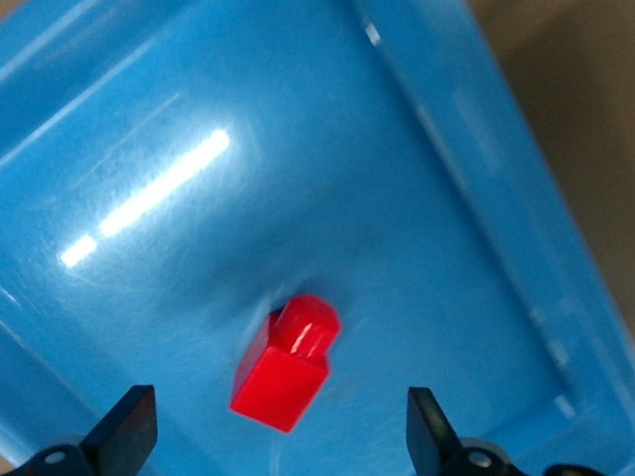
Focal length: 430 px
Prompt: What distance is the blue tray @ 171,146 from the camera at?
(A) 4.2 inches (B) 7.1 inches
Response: (B) 7.1 inches

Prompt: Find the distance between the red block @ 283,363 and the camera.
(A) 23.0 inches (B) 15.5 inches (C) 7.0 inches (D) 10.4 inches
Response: (C) 7.0 inches

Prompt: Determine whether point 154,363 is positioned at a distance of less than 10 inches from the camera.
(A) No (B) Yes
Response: (B) Yes

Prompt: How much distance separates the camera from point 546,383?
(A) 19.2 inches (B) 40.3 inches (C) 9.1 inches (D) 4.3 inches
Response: (C) 9.1 inches

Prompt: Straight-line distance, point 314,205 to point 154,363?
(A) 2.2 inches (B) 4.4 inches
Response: (B) 4.4 inches

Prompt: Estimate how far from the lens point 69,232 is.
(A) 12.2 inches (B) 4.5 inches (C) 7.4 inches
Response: (C) 7.4 inches

